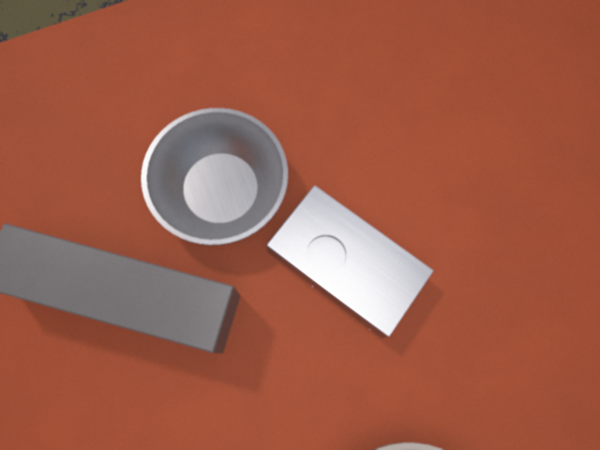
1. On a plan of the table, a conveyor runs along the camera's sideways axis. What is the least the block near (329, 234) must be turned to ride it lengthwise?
about 37 deg
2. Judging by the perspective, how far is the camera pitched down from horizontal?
about 75 deg
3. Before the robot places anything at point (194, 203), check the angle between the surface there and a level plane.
about 1 deg
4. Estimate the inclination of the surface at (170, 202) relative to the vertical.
about 43 deg
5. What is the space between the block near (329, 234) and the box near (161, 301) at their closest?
about 1.3 inches
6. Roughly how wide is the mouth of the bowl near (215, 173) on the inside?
about 3.4 inches
